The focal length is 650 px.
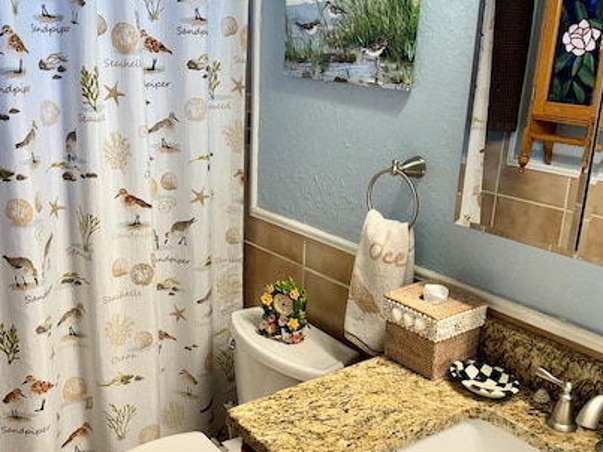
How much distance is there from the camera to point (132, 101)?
167 centimetres

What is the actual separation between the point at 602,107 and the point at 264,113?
3.14ft

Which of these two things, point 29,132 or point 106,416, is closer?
point 29,132

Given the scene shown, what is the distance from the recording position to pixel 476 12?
132 cm

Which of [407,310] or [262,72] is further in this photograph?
[262,72]

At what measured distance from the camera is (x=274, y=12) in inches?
69.7

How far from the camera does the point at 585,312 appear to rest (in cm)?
123

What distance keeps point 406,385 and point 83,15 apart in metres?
1.12

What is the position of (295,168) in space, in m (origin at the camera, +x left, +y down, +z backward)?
(0.02, -0.16, -1.80)

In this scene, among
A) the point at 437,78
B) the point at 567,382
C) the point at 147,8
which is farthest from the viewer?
the point at 147,8

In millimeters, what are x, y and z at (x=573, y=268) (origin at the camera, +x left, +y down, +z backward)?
(-501, 80, -1236)

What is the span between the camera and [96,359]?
1.78 m

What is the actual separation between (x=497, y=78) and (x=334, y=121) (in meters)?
0.46

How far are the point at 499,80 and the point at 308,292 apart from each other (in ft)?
2.53

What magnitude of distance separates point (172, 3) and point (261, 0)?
25 cm

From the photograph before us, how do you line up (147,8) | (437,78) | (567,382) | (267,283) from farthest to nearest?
(267,283) > (147,8) > (437,78) > (567,382)

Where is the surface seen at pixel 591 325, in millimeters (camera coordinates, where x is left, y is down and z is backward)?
(-530, 184, -1225)

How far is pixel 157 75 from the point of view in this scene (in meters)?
1.72

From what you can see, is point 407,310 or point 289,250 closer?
point 407,310

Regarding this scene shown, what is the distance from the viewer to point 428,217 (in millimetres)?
1479

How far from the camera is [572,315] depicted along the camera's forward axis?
1251mm

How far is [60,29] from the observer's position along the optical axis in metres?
1.54

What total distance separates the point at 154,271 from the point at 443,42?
0.98 m
